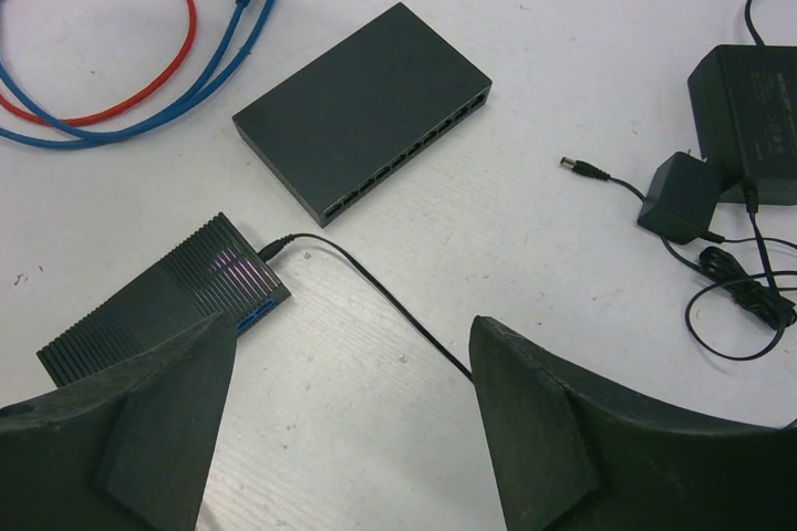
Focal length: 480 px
To line up with the thin black lead, the gripper should sidestep right.
To place the thin black lead at the large power adapter located at (x=764, y=110), the robot would have to move it horizontally to the right in the image.
The thin black lead is placed, relative to the small adapter located at (x=683, y=197), to the left in this shot.
Vertical direction in the photo, the large power adapter located at (x=764, y=110) to the thin black lead: down.
Vertical direction in the photo, the large power adapter located at (x=764, y=110) to the small adapter located at (x=683, y=197): down.
